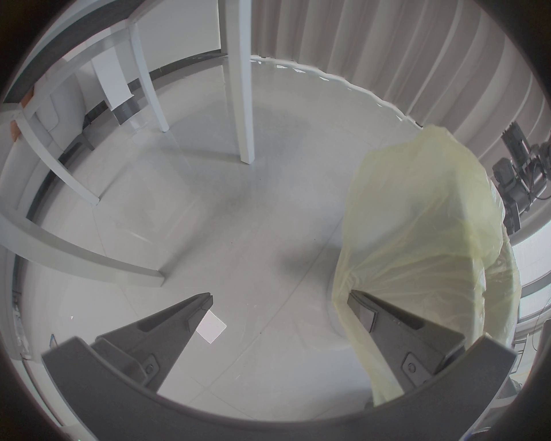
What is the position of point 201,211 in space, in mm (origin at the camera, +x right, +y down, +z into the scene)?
(-155, -21, 296)

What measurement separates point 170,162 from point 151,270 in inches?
11.70

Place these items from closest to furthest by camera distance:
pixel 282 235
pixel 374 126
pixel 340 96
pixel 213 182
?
pixel 282 235 → pixel 213 182 → pixel 374 126 → pixel 340 96

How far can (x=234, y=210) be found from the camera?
11.90 inches

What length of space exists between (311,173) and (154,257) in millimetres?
406

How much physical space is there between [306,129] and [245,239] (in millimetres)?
408

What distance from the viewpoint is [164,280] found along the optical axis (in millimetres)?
232

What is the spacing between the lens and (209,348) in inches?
7.60

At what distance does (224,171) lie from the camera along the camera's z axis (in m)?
0.343

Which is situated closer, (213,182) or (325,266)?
(325,266)

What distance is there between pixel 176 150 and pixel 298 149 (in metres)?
0.363

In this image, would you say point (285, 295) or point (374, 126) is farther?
point (374, 126)

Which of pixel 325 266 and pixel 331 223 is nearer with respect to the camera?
pixel 325 266

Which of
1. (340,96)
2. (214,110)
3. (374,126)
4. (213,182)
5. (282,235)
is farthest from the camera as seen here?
(340,96)

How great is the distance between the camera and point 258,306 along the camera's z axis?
23.4cm

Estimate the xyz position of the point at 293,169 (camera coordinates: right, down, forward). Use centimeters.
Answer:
(4.7, -13.0, 36.1)

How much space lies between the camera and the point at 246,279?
0.250 m

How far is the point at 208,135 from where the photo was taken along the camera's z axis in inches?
15.61

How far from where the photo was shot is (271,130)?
42.4 cm

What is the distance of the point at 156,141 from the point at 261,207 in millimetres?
457

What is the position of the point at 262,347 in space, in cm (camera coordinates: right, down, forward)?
(-2.1, 21.5, 20.3)

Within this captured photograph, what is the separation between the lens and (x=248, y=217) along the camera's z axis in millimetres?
299

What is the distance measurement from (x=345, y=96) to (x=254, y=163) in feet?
2.564
